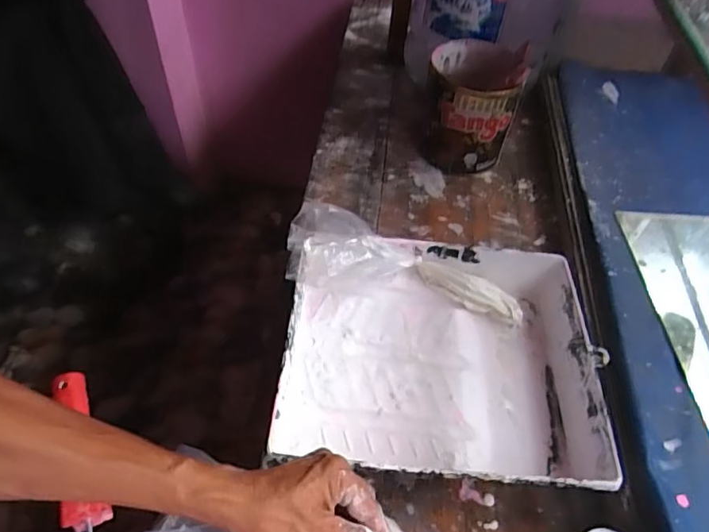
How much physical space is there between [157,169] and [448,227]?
26.77 inches

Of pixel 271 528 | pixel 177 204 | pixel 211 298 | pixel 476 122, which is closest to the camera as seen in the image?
pixel 271 528

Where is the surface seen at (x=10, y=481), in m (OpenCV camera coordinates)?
(-0.200, 0.125, 0.308)

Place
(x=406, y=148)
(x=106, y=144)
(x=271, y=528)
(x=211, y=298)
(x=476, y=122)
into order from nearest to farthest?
(x=271, y=528) < (x=476, y=122) < (x=406, y=148) < (x=106, y=144) < (x=211, y=298)

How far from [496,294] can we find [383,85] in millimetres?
559

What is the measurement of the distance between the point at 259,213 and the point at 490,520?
1420mm

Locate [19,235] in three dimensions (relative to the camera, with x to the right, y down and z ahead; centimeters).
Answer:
(-73.9, -6.8, 116.6)

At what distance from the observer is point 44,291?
1.202 meters

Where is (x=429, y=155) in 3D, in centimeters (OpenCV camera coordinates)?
(12.7, -18.8, 87.9)

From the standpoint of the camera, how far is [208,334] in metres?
1.548

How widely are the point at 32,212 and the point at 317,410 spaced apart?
0.939 metres

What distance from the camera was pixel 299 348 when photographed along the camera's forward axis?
597 millimetres

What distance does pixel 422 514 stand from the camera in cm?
53.3

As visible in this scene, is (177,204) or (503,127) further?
(177,204)

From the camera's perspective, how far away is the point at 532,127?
985 mm

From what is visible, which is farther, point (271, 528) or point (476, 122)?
point (476, 122)

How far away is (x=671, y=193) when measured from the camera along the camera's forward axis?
840mm

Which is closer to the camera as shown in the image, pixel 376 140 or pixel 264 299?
pixel 376 140

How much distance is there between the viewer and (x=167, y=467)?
1.107 ft

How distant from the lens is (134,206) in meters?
1.196

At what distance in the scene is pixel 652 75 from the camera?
3.417ft

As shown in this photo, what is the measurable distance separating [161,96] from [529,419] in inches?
47.89

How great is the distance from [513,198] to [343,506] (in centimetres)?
61.6
